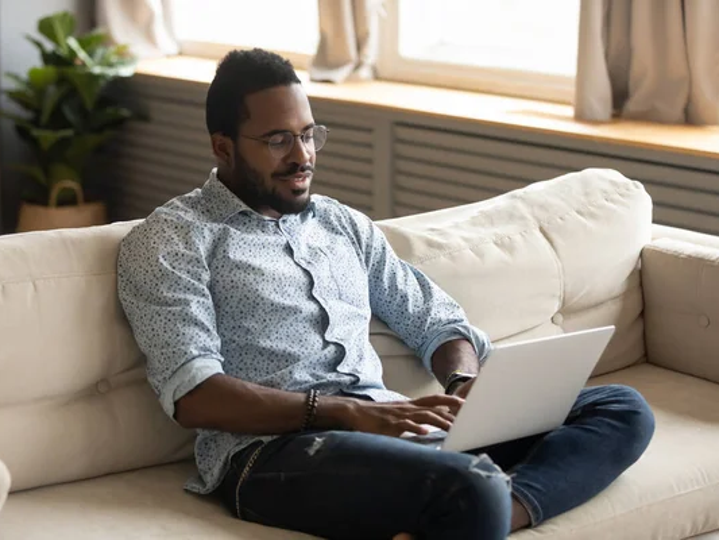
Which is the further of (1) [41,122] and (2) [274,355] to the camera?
(1) [41,122]

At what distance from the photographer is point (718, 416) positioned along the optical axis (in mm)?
2606

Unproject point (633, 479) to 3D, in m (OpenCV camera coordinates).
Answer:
(0.46, 0.35, 2.27)

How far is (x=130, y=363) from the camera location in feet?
7.31

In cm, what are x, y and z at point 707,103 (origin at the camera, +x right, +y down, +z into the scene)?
(98, -47, 383)

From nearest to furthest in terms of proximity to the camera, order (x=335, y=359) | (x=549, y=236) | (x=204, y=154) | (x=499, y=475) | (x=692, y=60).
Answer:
(x=499, y=475)
(x=335, y=359)
(x=549, y=236)
(x=692, y=60)
(x=204, y=154)

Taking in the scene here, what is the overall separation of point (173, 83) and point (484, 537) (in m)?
3.54

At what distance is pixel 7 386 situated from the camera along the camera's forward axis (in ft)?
6.88

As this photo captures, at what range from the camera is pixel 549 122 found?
4006 millimetres

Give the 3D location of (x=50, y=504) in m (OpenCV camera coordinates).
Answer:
(-0.47, 0.36, 2.08)

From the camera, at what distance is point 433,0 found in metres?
4.76

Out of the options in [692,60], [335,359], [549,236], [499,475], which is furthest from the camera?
[692,60]

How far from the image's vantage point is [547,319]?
2.80 m

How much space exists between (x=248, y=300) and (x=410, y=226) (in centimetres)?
62

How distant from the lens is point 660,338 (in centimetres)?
294

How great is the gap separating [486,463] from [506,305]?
0.82m

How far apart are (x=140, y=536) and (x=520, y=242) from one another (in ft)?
3.68

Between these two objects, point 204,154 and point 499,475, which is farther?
point 204,154

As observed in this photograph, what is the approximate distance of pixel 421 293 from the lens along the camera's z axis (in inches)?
98.9

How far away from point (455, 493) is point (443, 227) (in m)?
0.94

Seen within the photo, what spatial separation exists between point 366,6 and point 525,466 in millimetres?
2847

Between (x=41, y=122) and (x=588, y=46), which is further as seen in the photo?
(x=41, y=122)

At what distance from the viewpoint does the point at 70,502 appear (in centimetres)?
209
